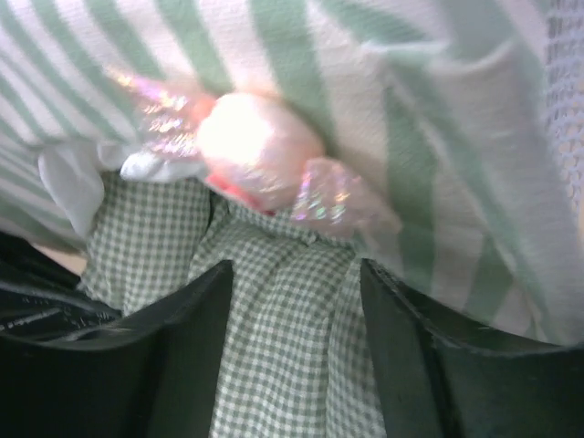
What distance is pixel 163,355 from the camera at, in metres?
0.075 meters
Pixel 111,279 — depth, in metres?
0.225 meters
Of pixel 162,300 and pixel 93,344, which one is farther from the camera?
pixel 162,300
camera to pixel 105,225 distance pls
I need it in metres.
0.223 meters
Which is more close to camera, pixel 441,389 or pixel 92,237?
pixel 441,389
